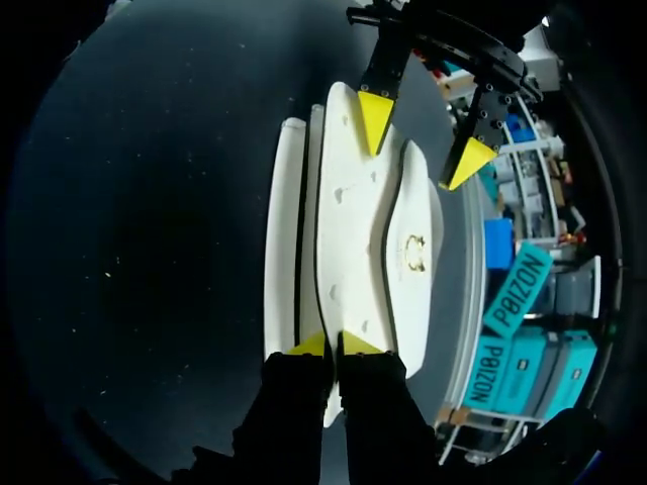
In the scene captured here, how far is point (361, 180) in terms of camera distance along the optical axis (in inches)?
4.93

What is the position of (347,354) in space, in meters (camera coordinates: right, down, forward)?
(0.006, 0.045, 0.087)

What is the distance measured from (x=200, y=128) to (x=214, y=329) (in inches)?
4.76

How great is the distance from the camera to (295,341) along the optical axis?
124 millimetres

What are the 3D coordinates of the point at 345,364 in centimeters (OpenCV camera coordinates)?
(0.4, 4.7, 8.1)

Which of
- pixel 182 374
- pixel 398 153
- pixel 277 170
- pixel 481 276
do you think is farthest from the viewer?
pixel 481 276

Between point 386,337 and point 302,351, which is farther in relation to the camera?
point 386,337

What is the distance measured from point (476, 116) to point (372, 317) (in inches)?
5.86

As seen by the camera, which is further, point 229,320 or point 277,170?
point 277,170

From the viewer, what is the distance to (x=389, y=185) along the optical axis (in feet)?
0.49

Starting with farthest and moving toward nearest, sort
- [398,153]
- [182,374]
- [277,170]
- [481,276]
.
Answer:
[481,276] → [398,153] → [277,170] → [182,374]

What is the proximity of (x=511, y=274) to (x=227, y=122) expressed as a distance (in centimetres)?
86.8

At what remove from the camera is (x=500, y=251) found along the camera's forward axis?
0.62m

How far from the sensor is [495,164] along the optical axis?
6.322ft

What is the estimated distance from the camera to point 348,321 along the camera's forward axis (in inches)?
4.50

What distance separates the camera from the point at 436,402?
0.35m

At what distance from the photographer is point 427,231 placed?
0.18 meters

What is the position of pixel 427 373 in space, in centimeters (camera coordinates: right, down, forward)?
(15.2, 20.1, 28.9)

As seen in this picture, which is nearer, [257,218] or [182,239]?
[182,239]

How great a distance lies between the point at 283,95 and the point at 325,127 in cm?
7.2

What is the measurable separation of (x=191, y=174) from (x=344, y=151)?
90 mm

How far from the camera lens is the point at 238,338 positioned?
0.368ft

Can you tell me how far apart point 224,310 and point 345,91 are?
158mm
